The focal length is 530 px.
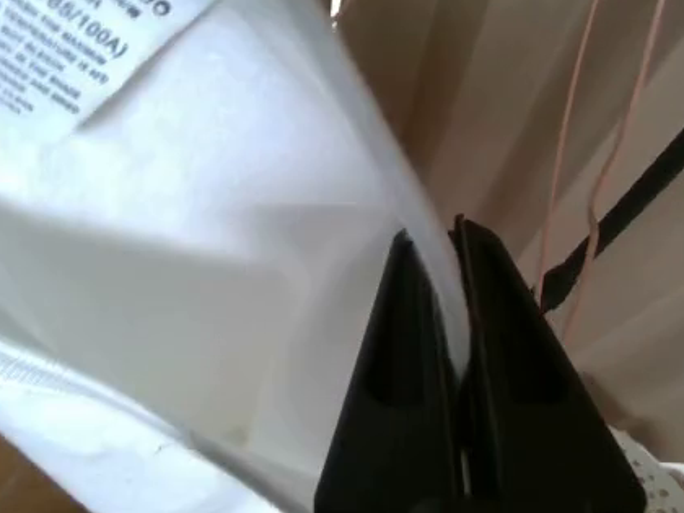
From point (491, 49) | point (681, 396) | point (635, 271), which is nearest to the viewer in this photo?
point (491, 49)

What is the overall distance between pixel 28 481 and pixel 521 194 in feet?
3.60

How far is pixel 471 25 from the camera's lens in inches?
25.76

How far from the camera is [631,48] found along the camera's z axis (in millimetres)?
562

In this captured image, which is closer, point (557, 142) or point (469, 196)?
point (557, 142)

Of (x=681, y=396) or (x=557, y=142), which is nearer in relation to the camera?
(x=557, y=142)

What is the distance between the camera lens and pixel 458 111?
761mm

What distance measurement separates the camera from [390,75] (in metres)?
0.79

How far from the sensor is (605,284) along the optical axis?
2.864 ft

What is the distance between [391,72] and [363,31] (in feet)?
0.23

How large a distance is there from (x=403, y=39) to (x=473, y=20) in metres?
0.11

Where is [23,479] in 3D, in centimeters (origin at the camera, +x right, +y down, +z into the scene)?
(-62.6, 44.4, 112.3)

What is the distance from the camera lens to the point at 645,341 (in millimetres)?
937

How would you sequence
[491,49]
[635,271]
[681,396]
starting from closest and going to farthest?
[491,49] < [635,271] < [681,396]

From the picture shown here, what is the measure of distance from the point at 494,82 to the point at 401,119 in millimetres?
180

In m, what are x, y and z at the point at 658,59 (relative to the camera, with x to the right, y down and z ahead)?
(0.350, -0.219, 0.549)

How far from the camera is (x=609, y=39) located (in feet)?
1.88

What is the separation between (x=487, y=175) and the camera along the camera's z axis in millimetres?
845

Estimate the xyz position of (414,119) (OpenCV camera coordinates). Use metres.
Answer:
(0.115, -0.214, 0.826)

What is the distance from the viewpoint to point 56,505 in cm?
110.8

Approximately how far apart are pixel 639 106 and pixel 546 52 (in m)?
0.13

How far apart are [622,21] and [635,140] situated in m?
0.15
